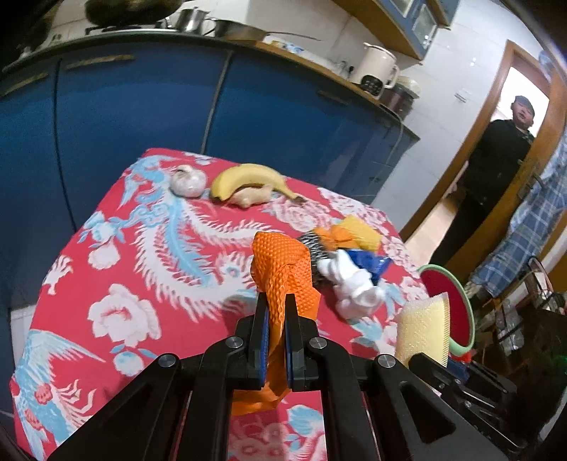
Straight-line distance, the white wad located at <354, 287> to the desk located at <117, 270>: 0.25 m.
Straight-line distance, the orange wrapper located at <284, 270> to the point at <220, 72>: 0.48 m.
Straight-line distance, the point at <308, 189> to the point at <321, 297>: 0.25 m.
